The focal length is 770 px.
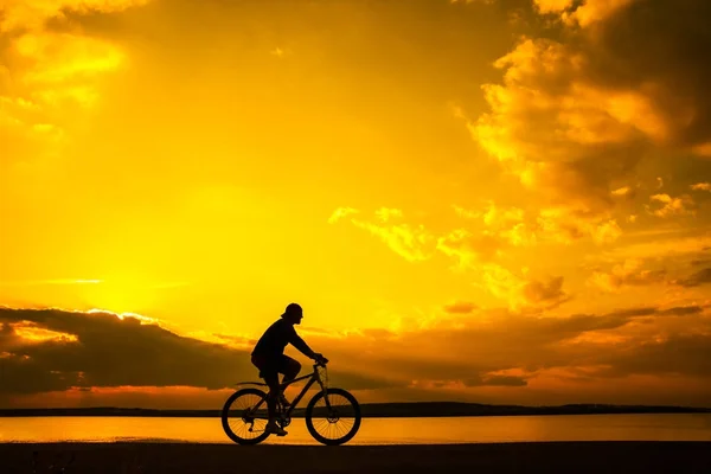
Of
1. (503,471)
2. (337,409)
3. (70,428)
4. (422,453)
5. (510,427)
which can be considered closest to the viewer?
(503,471)

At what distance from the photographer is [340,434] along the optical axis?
741 inches

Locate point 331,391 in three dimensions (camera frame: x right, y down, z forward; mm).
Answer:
(-590, 3757, 18625)

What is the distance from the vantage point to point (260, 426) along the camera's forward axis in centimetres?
1883

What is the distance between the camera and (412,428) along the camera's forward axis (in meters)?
65.7

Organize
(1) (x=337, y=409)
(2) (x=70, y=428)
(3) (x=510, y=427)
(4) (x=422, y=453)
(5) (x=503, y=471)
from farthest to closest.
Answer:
(3) (x=510, y=427), (2) (x=70, y=428), (1) (x=337, y=409), (4) (x=422, y=453), (5) (x=503, y=471)

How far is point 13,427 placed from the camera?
59.0m

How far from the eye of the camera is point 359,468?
13.0m

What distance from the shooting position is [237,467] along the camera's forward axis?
1337 cm

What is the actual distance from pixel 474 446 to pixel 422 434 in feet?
102

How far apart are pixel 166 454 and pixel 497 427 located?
2431 inches

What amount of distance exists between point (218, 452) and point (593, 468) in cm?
724

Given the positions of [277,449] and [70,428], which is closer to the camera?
[277,449]

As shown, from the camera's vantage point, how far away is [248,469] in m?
13.1

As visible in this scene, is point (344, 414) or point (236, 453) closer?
point (236, 453)

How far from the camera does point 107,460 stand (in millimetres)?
13727

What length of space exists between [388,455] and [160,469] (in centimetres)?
435

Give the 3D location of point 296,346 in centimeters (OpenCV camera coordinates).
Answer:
(-139, 260, 1822)

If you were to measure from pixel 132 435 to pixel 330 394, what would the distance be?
23.6 metres

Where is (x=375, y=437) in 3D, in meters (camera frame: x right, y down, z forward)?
(0.93, 9.55, 36.47)

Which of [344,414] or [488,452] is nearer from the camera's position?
[488,452]

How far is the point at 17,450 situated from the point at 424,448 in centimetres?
834

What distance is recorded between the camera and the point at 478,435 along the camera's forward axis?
151ft
